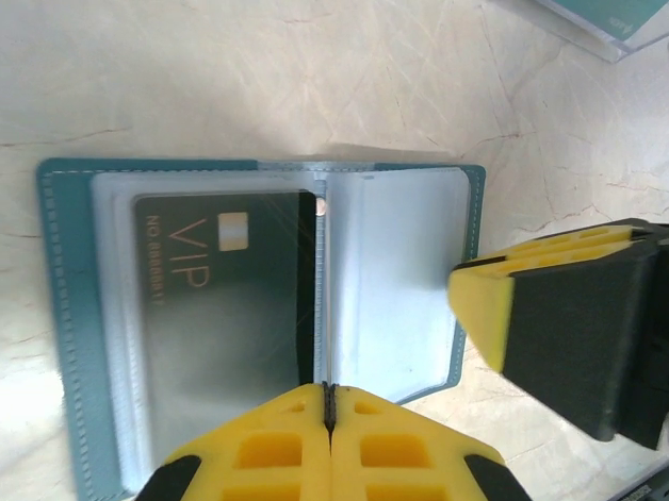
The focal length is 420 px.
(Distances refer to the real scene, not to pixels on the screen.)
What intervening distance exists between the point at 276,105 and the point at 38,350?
98 millimetres

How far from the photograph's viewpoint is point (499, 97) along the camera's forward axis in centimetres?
18.2

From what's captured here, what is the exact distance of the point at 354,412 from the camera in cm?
7.6

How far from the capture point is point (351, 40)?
140 millimetres

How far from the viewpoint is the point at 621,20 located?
190 millimetres

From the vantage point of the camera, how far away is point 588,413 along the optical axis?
0.125m

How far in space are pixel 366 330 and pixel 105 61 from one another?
11.9 cm

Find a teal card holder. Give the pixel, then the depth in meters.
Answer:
[66, 315], 0.109 meters

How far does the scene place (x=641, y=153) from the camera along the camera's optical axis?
255 mm

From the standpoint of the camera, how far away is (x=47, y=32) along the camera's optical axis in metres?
0.099

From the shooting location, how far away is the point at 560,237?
0.164 meters

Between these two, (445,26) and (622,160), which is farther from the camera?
(622,160)

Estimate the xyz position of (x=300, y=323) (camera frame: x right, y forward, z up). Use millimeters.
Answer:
(-11, 140, -25)

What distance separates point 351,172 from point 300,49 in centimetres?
4.2

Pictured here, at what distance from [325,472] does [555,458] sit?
29.3 cm

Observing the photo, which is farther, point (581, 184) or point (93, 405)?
point (581, 184)

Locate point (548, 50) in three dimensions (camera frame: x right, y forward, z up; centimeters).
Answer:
(9.8, 19.1, 9.2)

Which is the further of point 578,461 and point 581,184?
point 578,461
